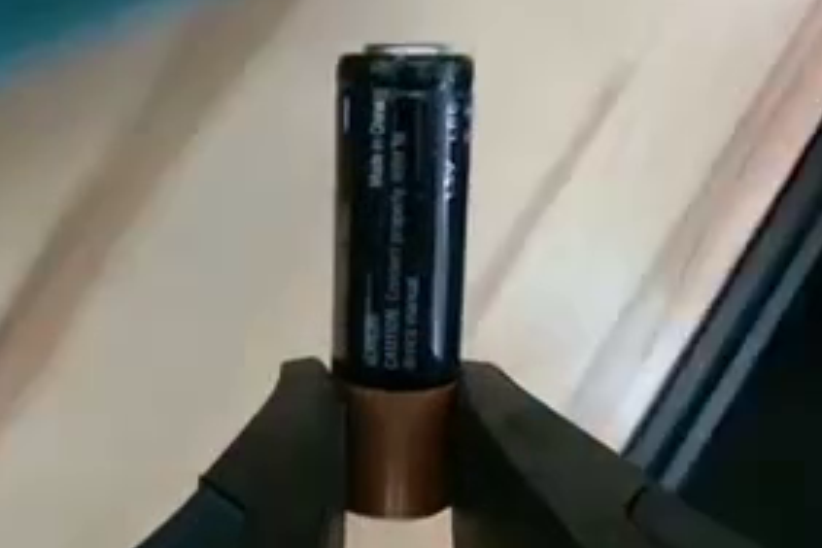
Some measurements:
* **distance camera to the stray dark battery located at (403, 83):** 89 millimeters.
* **the stray dark battery located at (403, 83) width estimate:** 13 millimeters.
* **longest side of the stray dark battery located at (403, 83):** 47 millimeters.
